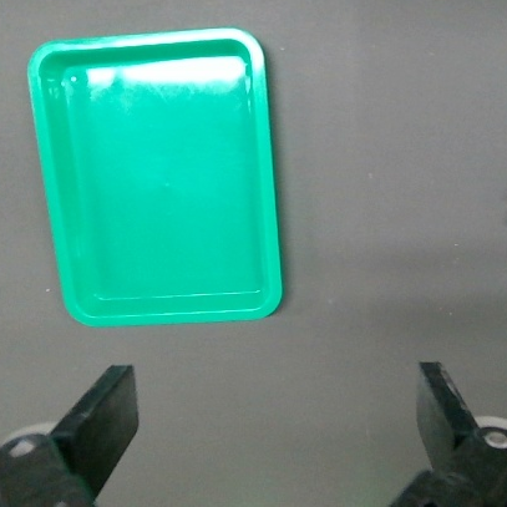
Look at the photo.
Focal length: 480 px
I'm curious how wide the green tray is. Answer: It's about 26.2 cm across.
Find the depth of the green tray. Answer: I'd say 56.4 cm.
